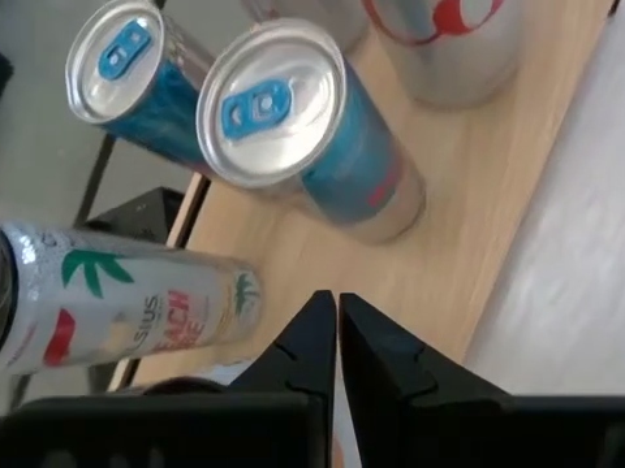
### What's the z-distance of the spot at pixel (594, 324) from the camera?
241 mm.

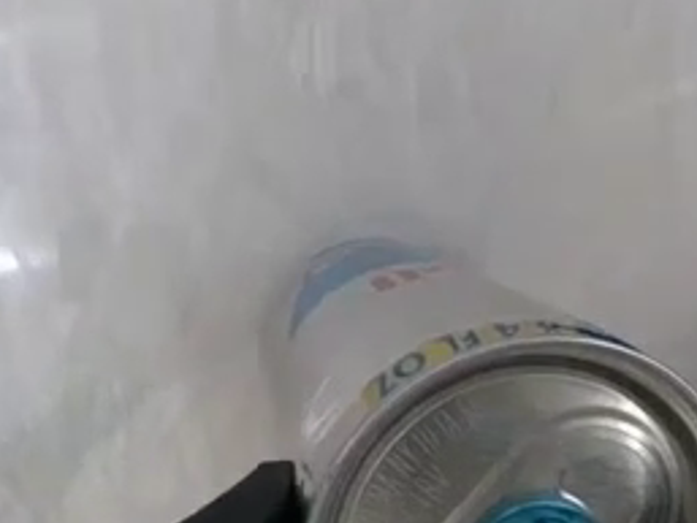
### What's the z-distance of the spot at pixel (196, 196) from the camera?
227 mm.

